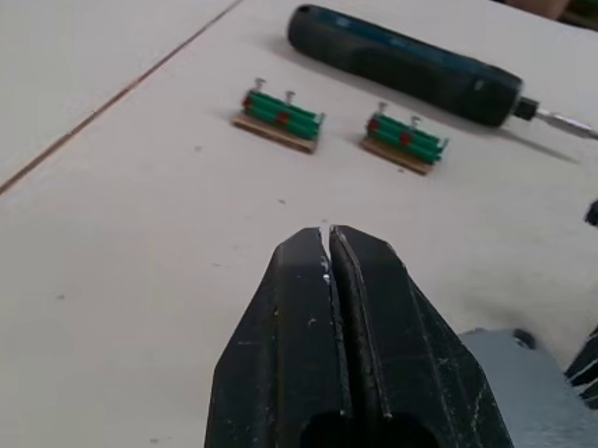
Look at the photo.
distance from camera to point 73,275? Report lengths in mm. 211 mm.
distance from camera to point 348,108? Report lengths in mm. 355 mm.
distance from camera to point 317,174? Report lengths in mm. 298 mm.
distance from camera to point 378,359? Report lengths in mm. 64 mm.
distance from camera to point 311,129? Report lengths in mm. 310 mm.
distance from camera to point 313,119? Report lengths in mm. 307 mm.
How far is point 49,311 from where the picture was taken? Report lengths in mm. 197 mm.
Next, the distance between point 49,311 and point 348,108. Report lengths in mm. 226 mm.
